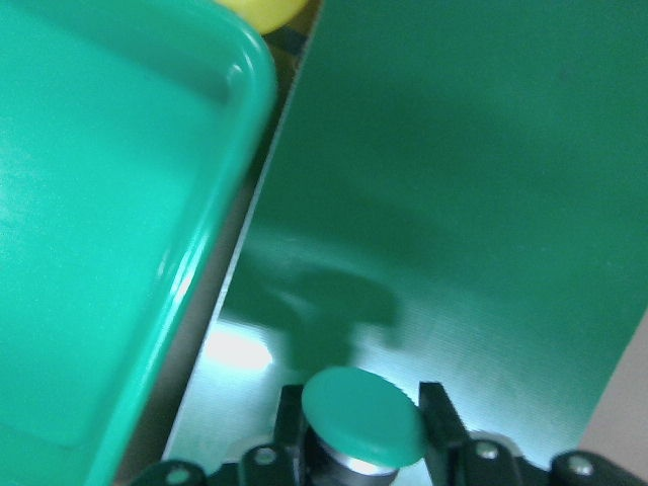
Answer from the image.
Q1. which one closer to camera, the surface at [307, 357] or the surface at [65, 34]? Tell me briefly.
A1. Looks like the surface at [307, 357].

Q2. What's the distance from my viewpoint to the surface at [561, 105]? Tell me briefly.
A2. Somewhere near 16.0 centimeters.

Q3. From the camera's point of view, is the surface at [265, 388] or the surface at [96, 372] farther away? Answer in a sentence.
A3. The surface at [96, 372] is deeper.

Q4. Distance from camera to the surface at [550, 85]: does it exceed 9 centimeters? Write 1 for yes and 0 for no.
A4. 1

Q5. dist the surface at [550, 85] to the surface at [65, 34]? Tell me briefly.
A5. Approximately 19.8 centimeters.

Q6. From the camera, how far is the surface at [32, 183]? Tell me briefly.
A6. Depth: 21.7 centimeters.

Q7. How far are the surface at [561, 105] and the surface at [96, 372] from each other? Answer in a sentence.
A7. I get 24.0 centimeters.

